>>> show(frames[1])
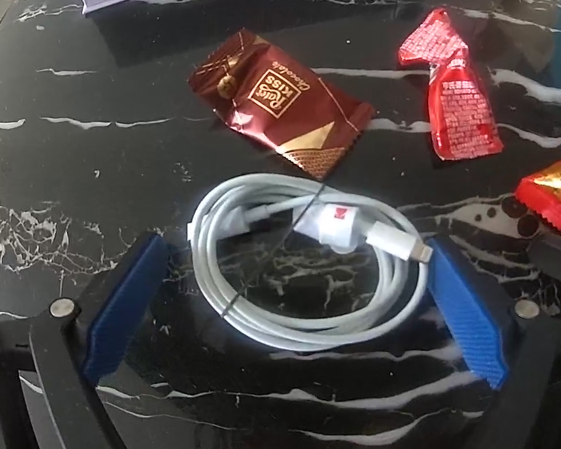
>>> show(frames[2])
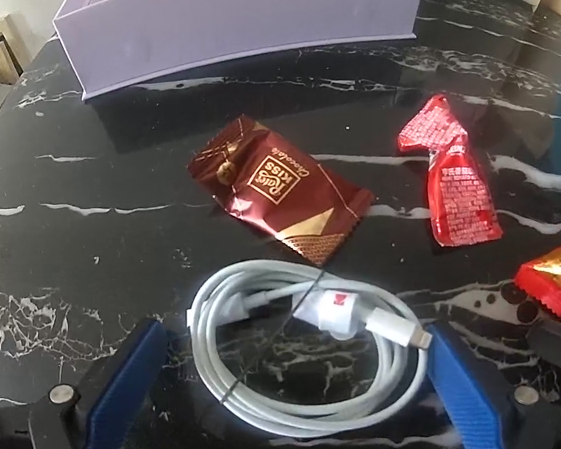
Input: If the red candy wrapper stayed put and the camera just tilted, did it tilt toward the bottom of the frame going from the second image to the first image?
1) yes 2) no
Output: 1)
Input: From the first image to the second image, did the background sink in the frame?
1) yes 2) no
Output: 1)
